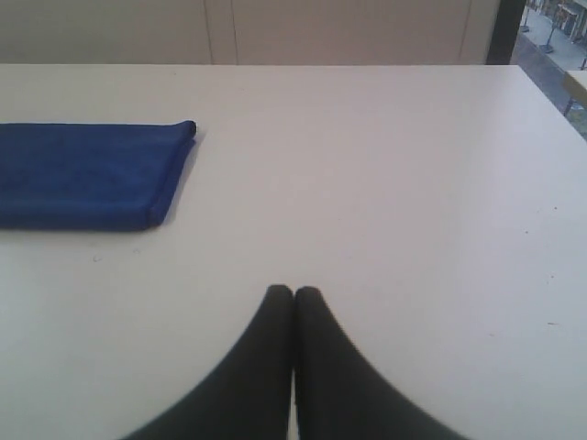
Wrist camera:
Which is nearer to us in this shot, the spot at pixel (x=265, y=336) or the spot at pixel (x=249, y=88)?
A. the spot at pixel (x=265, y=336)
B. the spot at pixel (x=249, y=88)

A. the spot at pixel (x=265, y=336)

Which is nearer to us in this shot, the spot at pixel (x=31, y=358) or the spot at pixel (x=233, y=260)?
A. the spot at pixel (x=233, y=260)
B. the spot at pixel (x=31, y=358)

B. the spot at pixel (x=31, y=358)

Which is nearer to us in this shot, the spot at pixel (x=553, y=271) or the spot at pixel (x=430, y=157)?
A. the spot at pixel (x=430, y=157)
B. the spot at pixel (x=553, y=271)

B. the spot at pixel (x=553, y=271)

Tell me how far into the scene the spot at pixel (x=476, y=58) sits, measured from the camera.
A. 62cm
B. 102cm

B. 102cm

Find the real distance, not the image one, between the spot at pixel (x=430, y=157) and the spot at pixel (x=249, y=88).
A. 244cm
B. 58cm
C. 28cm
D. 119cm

C. 28cm

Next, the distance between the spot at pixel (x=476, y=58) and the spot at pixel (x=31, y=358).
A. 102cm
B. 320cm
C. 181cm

A. 102cm

